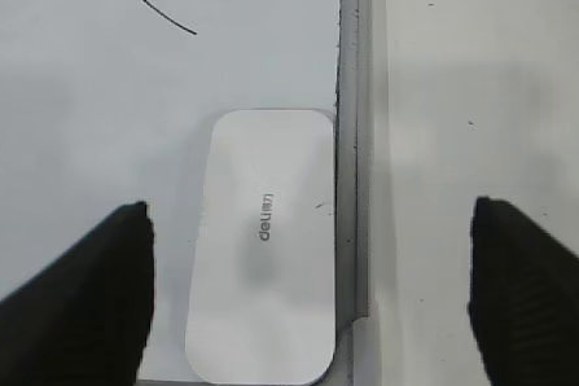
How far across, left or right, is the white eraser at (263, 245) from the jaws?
My estimate is 0.017 meters left.
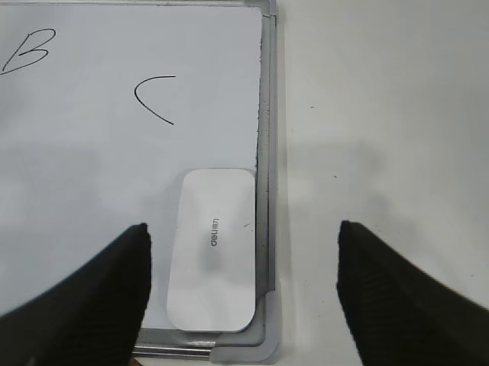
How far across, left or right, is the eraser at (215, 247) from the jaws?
My estimate is 0.018 meters left.
